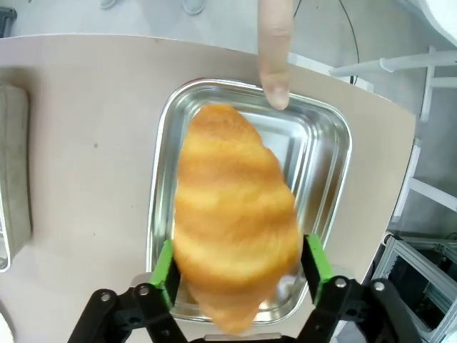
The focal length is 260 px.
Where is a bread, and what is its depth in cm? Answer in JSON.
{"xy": [237, 241], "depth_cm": 10.2}
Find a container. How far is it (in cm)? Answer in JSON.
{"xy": [307, 135], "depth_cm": 21.1}
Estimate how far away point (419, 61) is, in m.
0.48
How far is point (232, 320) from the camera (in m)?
0.12
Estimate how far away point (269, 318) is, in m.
0.20
